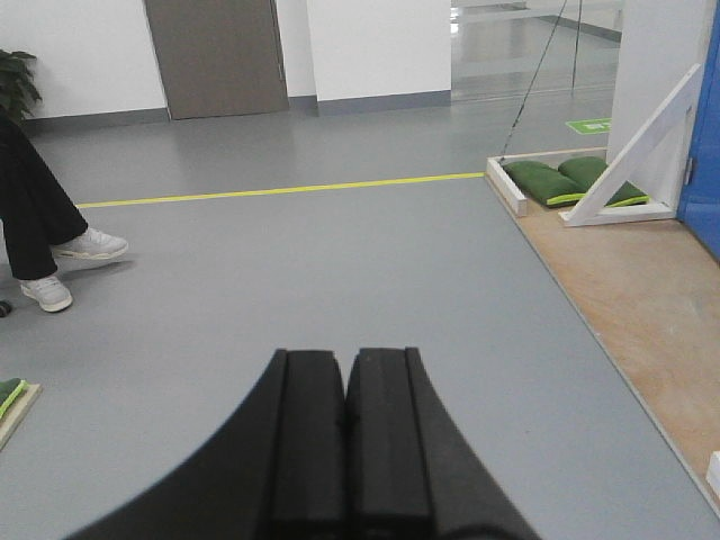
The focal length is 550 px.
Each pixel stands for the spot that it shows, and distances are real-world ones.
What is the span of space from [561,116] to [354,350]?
99.99 inches

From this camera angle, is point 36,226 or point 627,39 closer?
point 36,226

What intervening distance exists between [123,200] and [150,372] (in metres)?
1.47

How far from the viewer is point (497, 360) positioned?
1.46 meters

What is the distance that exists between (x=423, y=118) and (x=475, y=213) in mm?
1514

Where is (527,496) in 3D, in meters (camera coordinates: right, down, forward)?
(0.352, 0.493, 1.090)

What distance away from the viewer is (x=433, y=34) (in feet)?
12.17

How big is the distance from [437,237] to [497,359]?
73.3 centimetres

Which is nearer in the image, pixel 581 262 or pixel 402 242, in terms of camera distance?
pixel 581 262

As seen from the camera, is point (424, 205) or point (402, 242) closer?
point (402, 242)

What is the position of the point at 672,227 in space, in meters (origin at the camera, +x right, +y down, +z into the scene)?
(1.154, -0.056, 1.985)

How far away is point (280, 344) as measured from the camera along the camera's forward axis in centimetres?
156.3

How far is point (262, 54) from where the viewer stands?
4.00 m

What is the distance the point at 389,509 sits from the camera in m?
0.08

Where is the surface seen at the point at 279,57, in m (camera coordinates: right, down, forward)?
(-0.478, -1.333, 4.004)

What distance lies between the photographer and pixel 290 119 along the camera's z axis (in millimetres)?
3906

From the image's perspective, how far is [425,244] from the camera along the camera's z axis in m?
2.08

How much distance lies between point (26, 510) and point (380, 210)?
162.1cm

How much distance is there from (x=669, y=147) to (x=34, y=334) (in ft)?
7.38

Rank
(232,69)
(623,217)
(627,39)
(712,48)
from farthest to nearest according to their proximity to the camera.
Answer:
(232,69)
(627,39)
(623,217)
(712,48)

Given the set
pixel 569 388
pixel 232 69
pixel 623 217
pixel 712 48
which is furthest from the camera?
pixel 232 69

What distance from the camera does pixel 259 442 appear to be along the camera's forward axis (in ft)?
0.32

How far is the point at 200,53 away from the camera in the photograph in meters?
4.00
